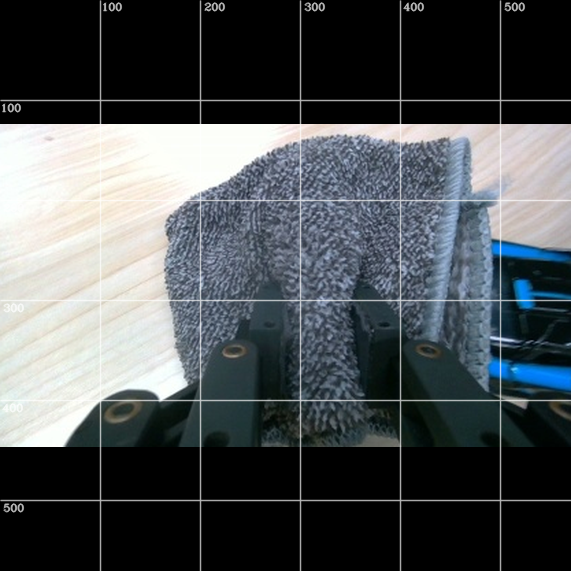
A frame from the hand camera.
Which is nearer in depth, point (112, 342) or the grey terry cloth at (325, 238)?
The grey terry cloth at (325, 238)

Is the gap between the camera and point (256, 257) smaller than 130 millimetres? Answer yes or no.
Yes

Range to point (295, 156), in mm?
100 millimetres

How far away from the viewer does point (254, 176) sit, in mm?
107 millimetres

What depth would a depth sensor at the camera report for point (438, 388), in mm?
55 millimetres

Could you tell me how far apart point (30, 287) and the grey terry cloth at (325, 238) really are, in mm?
135 millimetres

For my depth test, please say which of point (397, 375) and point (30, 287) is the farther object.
Point (30, 287)

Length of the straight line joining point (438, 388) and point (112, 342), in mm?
124 millimetres

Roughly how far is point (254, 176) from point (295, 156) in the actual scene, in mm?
17 millimetres

